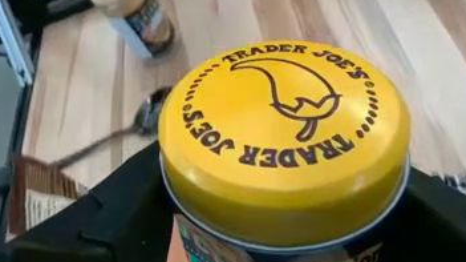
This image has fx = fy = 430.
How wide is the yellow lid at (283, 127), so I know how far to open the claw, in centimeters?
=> 4.3 centimeters
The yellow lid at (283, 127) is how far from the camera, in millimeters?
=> 75 millimeters
